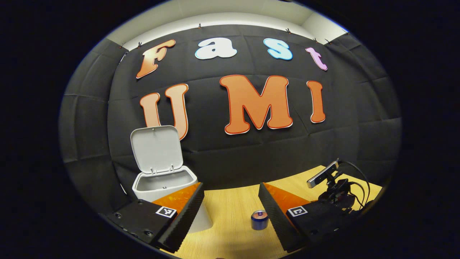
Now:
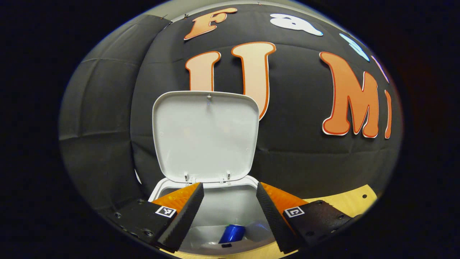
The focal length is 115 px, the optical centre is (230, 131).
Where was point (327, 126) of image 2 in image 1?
[228, 129]
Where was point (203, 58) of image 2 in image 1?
[149, 98]
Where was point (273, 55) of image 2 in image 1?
[188, 92]
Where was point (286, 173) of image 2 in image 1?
[215, 165]
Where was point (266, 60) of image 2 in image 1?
[183, 98]
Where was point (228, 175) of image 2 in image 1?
[172, 166]
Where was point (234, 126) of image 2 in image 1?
[168, 141]
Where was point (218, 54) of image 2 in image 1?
[158, 95]
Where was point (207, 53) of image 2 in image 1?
[151, 94]
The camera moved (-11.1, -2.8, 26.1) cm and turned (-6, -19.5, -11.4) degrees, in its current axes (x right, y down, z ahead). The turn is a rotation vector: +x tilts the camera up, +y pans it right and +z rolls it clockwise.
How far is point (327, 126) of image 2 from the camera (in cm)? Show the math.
Match in image 1: (228, 129)
Lens distortion: too large to triangulate
Depth ~ 26.7 cm
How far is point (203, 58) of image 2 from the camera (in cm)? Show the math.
Match in image 1: (149, 98)
Lens distortion: too large to triangulate
Depth ~ 35.7 cm
